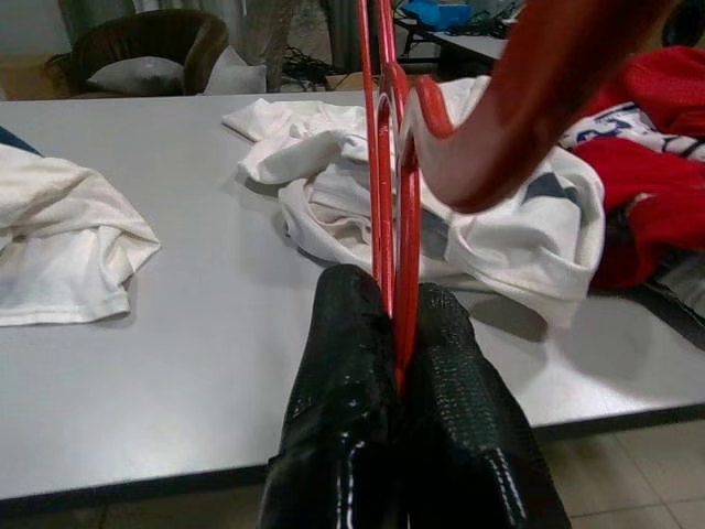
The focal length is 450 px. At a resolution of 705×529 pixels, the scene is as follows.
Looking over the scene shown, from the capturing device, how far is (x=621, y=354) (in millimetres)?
265

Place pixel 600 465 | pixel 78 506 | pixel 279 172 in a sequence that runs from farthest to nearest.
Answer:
pixel 600 465, pixel 279 172, pixel 78 506

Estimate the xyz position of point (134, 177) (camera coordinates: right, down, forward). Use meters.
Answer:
(-0.229, -0.087, 0.461)

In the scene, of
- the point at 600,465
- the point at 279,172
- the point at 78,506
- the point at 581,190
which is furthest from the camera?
the point at 600,465

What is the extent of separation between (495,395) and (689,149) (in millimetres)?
368

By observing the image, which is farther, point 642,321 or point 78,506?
point 642,321

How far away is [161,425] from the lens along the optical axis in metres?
0.222

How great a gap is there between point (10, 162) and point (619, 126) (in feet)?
1.605

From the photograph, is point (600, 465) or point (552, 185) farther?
point (600, 465)

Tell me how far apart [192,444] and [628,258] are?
0.904ft

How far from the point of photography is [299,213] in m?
0.335

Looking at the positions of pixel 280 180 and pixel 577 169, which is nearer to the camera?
pixel 577 169

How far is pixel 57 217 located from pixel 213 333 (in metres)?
0.161

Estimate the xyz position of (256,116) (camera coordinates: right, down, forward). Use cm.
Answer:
(-13.1, -19.3, 59.1)

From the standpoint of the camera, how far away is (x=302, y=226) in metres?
0.332

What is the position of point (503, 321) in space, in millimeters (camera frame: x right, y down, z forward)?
(95, 38, 284)

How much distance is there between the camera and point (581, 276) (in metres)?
0.239

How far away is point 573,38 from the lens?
0.132 feet

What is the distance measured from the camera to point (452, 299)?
7.9cm

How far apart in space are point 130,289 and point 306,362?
28.6cm

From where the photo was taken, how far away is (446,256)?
27.9 centimetres

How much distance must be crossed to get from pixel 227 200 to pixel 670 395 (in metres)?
0.368

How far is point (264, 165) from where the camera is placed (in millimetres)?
423
